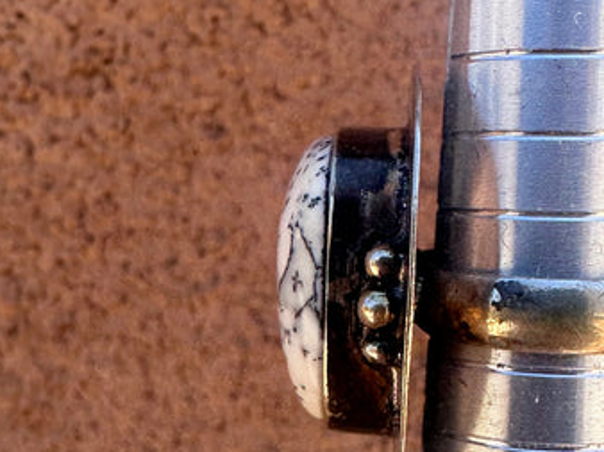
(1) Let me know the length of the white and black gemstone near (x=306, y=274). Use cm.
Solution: In the real world, the longest dimension of the white and black gemstone near (x=306, y=274) is about 2.1cm.
